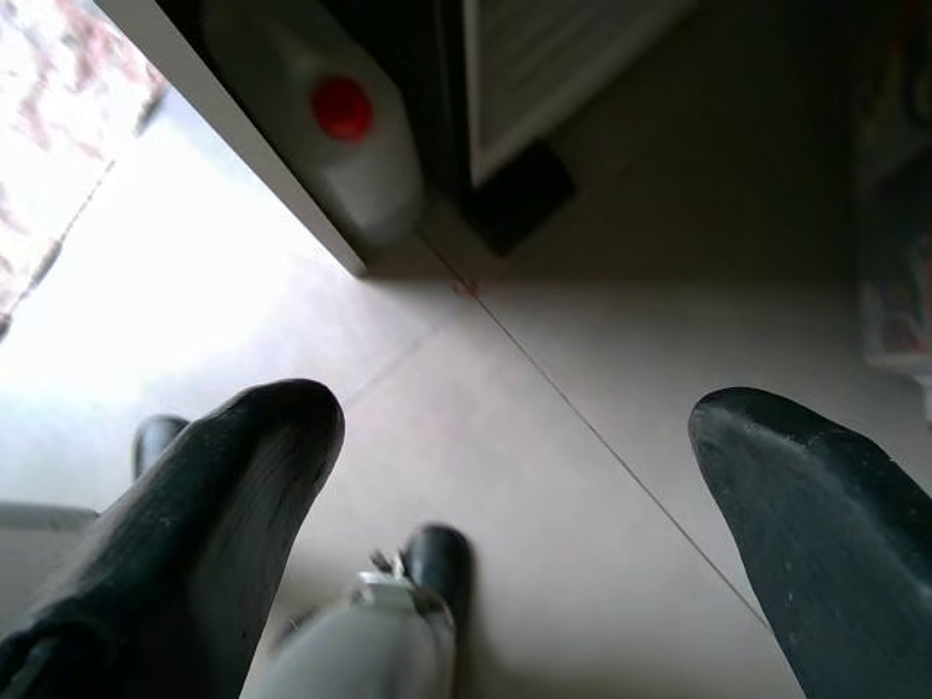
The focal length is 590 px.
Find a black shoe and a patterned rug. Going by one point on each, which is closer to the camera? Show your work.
Black shoe: at (439, 554), depth ≈ 61.2 cm
Patterned rug: at (79, 88), depth ≈ 71.6 cm
Compare the depths: 61.2 < 71.6
Closer: black shoe
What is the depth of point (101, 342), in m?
0.682
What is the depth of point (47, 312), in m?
0.691
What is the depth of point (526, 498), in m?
0.641
